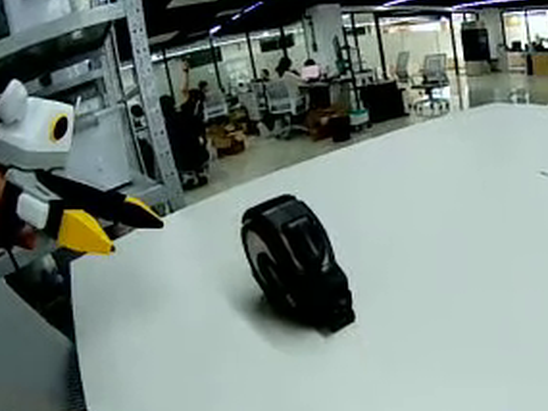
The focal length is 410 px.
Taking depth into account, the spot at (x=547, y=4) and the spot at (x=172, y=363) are 6153 mm apart.
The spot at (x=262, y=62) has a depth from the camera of 5675 mm.
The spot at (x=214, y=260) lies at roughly 458 mm from the camera.
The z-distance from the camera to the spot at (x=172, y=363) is 289 mm.
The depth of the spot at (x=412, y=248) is 360 mm.
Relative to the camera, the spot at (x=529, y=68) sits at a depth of 4499 mm.
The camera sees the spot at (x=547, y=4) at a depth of 4202 mm.
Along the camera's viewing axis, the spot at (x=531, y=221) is 343 mm out.
